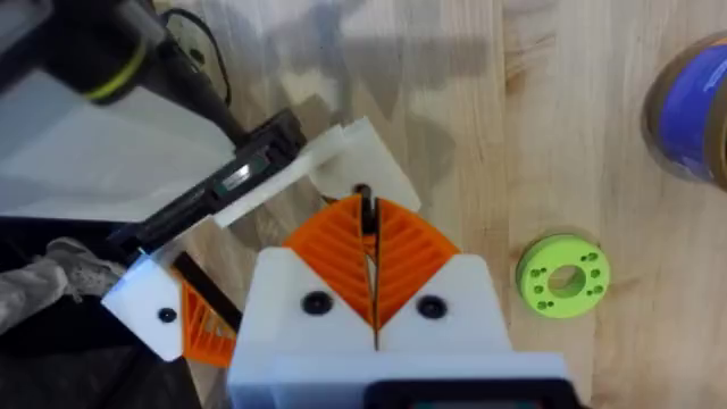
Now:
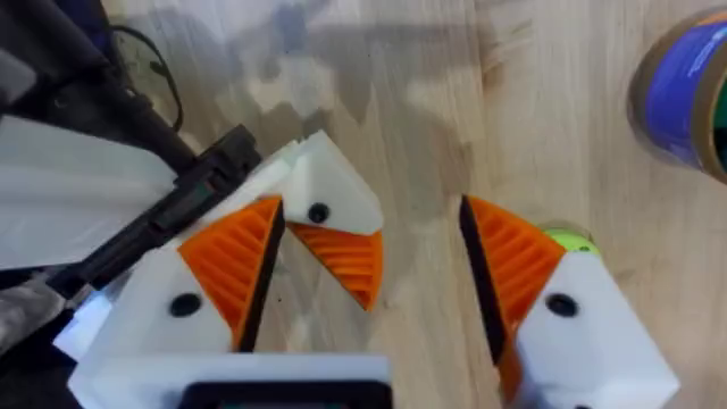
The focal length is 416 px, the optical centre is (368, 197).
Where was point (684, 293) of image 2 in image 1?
[686, 305]
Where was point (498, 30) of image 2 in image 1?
[523, 38]
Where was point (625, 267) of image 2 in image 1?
[630, 276]
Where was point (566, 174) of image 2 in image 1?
[579, 181]
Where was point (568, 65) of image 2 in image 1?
[588, 76]
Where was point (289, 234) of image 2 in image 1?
hidden
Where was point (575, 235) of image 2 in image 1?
[583, 241]
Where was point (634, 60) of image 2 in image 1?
[651, 76]
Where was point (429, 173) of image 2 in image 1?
[448, 172]
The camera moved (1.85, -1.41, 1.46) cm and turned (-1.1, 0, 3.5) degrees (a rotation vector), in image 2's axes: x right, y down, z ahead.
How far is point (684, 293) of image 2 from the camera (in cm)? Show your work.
Match in image 1: (686, 305)
Lens distortion: small
Corrected for the turn = (686, 305) rotated by (1.1, 0, -3.5) degrees = (690, 277)
Disparity in y = 277 − 293 = -16 px
Pixels from centre = 277 − 197 = 80 px
Depth = (focal length × move down − pixels from centre × move ahead) ÷ disparity = (416 × (-1.41) − 80 × 1.46) ÷ (-16) = (-586.56 − 116.8) ÷ (-16) = -703.36 ÷ (-16) = 44.0 cm
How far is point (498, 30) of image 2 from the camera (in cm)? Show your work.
Match in image 1: (523, 38)
Lens distortion: small
Corrected for the turn = (523, 38) rotated by (1.1, 0, -3.5) degrees = (514, 20)
Disparity in x = 514 − 498 = 16 px
Pixels from centre = 514 − 368 = 146 px
Depth = (focal length × move right − pixels from centre × move ahead) ÷ disparity = (416 × 1.85 − 146 × 1.46) ÷ 16 = (769.6 − 213.16) ÷ 16 = 556.44 ÷ 16 = 34.8 cm
